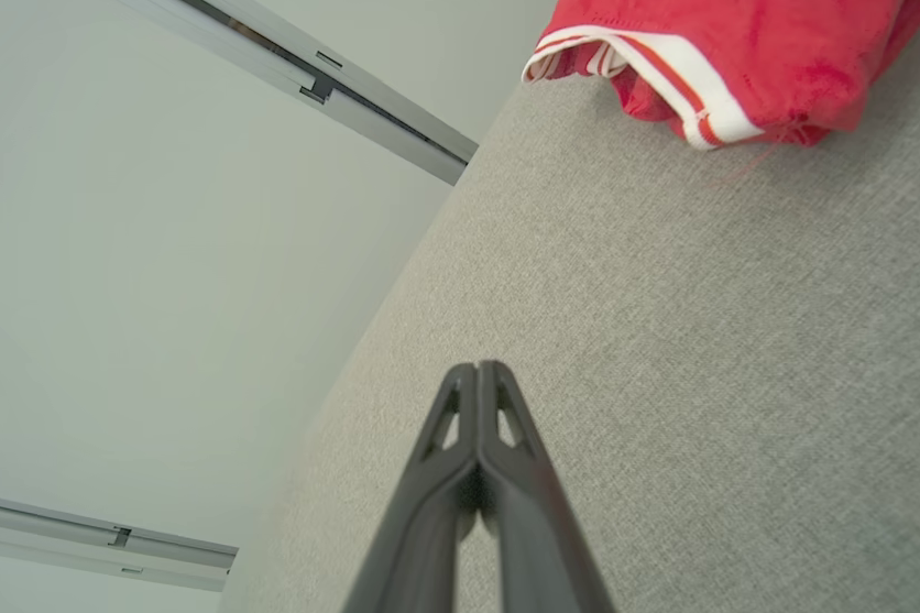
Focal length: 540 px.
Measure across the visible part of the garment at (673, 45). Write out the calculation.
Physical size ~ 14.5 cm
Edge pixels: (538, 45), (904, 45)
Apparent size = 904 - 538 = 366 px
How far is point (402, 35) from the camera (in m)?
0.73
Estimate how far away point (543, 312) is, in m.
0.27
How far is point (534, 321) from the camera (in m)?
0.27
